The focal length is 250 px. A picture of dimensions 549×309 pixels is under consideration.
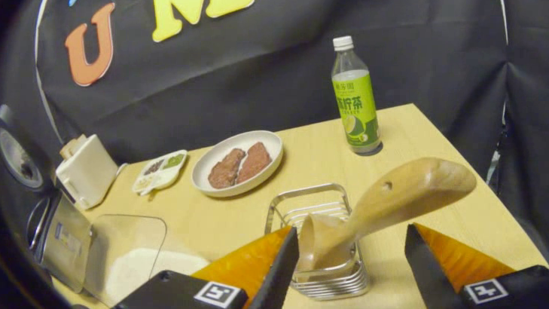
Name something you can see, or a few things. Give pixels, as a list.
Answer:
- wooden spoon (391, 199)
- wire chopstick holder (332, 292)

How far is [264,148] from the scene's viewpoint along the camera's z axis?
50.5 cm

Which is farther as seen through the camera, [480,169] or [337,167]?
[480,169]

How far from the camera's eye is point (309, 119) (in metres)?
0.71

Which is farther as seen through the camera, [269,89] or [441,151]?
[269,89]

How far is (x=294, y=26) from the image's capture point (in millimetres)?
572

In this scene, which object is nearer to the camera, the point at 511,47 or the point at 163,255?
the point at 163,255

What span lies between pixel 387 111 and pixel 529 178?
63.6cm

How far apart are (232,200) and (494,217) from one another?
391 mm

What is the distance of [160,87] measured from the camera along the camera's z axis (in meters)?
0.71

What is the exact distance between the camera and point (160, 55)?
0.66m

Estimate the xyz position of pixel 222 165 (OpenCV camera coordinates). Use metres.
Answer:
(-0.111, 0.027, 0.506)

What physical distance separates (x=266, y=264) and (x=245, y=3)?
71.0 centimetres

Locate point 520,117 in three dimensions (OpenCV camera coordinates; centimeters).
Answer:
(75.2, -12.0, 45.1)

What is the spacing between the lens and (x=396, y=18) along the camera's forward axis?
1.615 ft

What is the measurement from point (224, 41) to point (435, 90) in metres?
0.64

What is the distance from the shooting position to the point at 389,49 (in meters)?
0.54

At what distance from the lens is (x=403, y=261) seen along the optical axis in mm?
201
